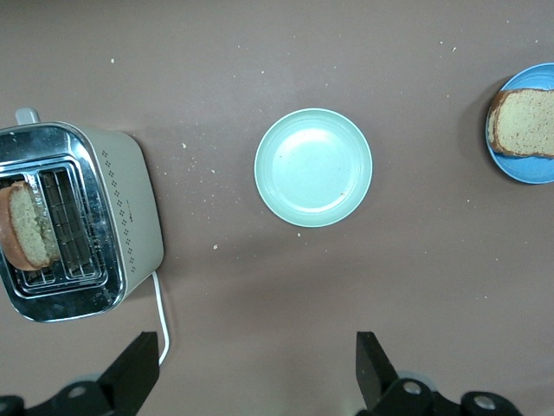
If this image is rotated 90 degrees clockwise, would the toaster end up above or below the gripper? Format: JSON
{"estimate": "above"}
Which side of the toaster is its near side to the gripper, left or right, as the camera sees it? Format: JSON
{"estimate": "right"}
